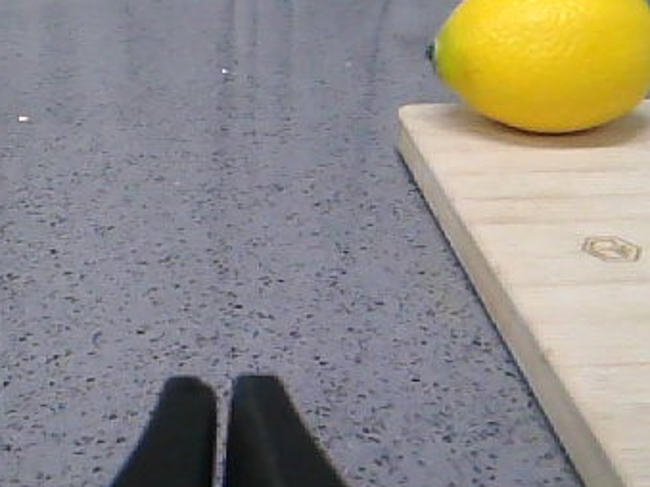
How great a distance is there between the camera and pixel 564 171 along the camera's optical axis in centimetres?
36.2

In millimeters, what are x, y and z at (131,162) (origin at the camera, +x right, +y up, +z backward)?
(-85, 35, -406)

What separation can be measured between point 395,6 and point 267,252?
1.242 ft

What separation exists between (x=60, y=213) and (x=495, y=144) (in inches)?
6.83

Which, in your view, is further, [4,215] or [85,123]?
[85,123]

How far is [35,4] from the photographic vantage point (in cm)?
65.2

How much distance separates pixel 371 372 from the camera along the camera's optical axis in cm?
27.4

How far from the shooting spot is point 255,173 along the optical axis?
0.399 metres

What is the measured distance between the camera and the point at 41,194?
374mm

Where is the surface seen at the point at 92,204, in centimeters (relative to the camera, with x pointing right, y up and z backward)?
(-9.2, 1.5, -36.8)

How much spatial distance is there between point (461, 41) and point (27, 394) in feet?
0.699

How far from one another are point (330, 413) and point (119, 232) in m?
0.127

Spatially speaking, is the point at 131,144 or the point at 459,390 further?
the point at 131,144

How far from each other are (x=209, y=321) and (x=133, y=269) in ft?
0.143

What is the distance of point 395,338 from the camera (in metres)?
0.290

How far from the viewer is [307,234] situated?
348 mm

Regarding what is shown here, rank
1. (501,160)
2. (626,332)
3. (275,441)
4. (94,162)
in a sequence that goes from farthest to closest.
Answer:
(94,162) → (501,160) → (626,332) → (275,441)

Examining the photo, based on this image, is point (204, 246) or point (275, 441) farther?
point (204, 246)

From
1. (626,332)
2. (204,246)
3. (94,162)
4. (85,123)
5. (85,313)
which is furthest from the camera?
(85,123)

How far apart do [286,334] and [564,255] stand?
89mm

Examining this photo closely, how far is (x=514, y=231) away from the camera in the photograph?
315 millimetres

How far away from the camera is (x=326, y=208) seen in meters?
0.370

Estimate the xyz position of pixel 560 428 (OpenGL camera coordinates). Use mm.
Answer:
(57, -45, -246)
